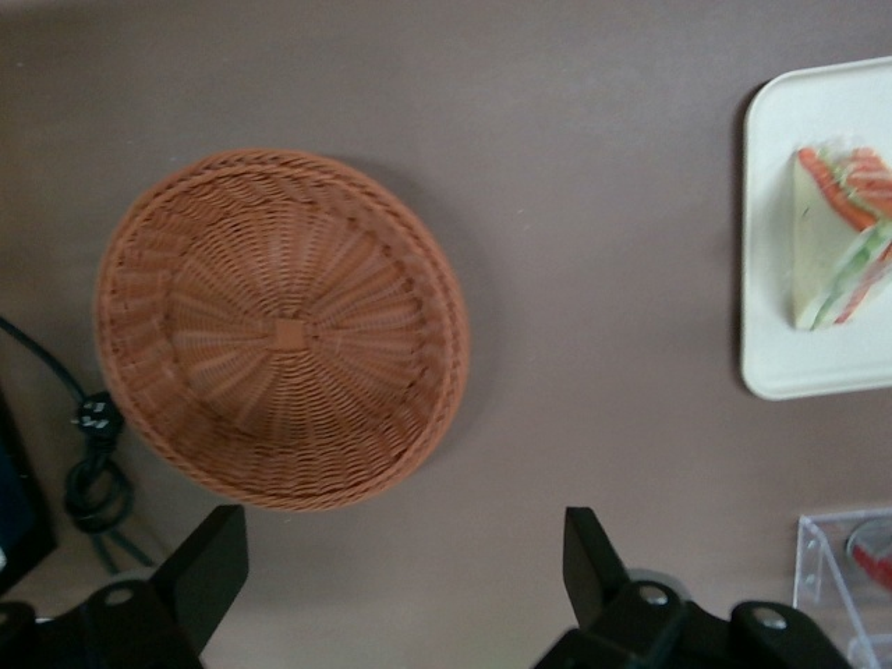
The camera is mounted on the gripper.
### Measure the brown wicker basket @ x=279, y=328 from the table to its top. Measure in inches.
2.3 in.

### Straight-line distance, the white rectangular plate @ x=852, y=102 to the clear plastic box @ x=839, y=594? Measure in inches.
18.4 in.

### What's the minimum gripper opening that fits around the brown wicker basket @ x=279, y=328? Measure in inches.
11.4 in.

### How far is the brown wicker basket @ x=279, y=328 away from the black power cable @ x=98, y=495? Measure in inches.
10.3 in.

